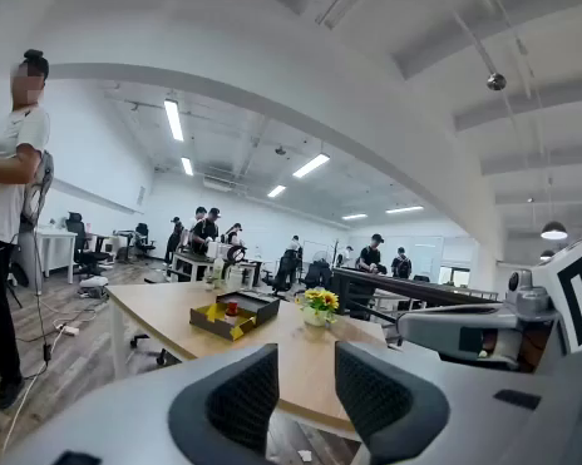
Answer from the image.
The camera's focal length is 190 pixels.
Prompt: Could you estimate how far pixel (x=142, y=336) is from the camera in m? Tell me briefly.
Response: The range from the camera to pixel (x=142, y=336) is 1.38 metres.

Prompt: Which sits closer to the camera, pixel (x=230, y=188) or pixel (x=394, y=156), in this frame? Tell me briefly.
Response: Between pixel (x=394, y=156) and pixel (x=230, y=188), the nearer to the camera turns out to be pixel (x=394, y=156).

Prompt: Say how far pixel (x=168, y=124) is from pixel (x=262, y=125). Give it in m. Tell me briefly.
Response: The direct distance between pixel (x=168, y=124) and pixel (x=262, y=125) works out to 2.13 metres.

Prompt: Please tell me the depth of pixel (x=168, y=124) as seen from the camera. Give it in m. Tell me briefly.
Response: Pixel (x=168, y=124) sits 3.61 metres from the camera.

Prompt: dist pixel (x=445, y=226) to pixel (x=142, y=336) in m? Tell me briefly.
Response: The 3D distance between pixel (x=445, y=226) and pixel (x=142, y=336) comes to 7.08 metres.

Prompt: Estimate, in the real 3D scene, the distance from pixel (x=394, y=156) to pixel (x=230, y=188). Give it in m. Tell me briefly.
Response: The 3D distance between pixel (x=394, y=156) and pixel (x=230, y=188) comes to 5.29 metres.

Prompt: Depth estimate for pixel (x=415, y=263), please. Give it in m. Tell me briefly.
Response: Pixel (x=415, y=263) has a depth from the camera of 4.99 metres.

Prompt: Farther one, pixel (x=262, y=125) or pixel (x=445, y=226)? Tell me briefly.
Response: Comparing how far pixel (x=262, y=125) and pixel (x=445, y=226) are from the camera, the farther is pixel (x=445, y=226).

